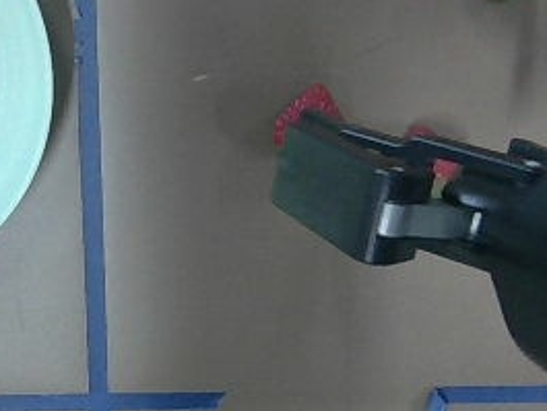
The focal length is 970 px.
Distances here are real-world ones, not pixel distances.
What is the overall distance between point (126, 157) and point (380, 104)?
0.384 feet

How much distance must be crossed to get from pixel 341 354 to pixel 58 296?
0.141 meters

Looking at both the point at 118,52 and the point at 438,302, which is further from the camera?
the point at 438,302

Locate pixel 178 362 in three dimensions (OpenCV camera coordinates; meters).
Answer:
(-0.047, 0.077, 0.473)

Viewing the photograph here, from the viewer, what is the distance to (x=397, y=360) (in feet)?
1.593

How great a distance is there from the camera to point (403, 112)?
0.446 metres

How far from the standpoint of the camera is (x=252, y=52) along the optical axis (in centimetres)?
43.0

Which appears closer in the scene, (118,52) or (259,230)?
(118,52)

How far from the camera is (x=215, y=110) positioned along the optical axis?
1.430 ft

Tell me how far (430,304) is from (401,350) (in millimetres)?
27

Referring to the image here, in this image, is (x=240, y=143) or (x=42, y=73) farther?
(x=240, y=143)

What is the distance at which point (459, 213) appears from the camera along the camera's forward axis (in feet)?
0.943

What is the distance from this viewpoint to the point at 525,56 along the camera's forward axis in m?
0.445

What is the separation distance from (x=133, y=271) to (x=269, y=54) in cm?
12.0

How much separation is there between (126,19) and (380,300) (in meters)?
0.180

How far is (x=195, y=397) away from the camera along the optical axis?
1.575ft

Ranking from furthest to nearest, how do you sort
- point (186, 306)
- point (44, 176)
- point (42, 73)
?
point (186, 306)
point (44, 176)
point (42, 73)

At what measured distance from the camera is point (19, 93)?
0.410m

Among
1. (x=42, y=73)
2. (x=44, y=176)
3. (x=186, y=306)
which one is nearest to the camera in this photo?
(x=42, y=73)

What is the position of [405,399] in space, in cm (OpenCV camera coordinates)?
(6.5, 9.7, 49.3)

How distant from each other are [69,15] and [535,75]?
20.9cm

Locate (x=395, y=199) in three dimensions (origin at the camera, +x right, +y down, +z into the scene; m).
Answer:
(0.034, -0.002, 0.281)

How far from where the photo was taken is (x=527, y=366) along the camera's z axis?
19.47 inches
